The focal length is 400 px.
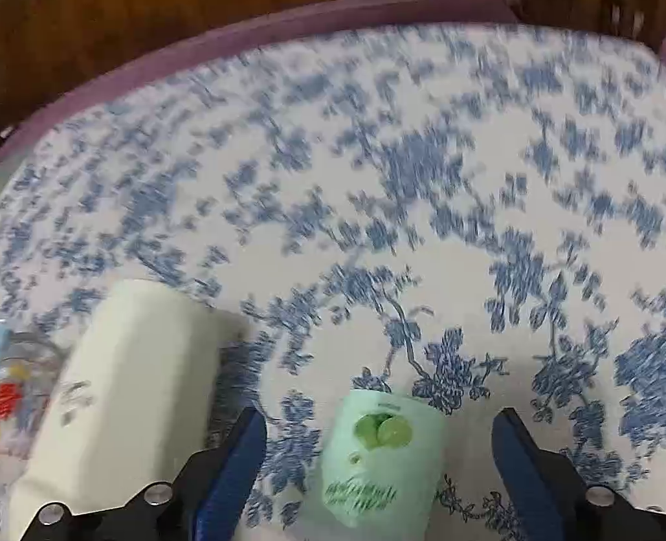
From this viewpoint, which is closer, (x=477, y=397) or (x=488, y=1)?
(x=477, y=397)

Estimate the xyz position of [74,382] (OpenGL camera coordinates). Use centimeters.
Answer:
(-11.0, -4.2, -13.7)

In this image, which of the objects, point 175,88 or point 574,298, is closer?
point 574,298

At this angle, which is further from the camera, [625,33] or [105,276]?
[625,33]

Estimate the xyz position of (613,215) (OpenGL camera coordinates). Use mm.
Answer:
(181, 42, -213)

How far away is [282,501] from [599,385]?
0.542 ft

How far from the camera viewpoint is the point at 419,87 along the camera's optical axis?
0.341m

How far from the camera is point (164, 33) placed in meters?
1.042

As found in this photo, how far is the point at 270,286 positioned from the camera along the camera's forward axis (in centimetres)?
23.9

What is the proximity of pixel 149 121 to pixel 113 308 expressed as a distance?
36.4 cm

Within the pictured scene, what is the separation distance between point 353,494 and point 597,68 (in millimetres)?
461

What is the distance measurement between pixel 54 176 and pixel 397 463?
56.5cm

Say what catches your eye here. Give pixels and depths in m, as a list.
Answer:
- blue-floral tablecloth [577,203]: 0.225 m

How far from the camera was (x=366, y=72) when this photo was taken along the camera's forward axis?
1.237 feet

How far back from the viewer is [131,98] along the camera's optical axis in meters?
0.520

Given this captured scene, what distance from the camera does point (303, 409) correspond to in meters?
0.189

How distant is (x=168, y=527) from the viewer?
0.215 ft

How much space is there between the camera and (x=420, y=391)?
7.12 inches
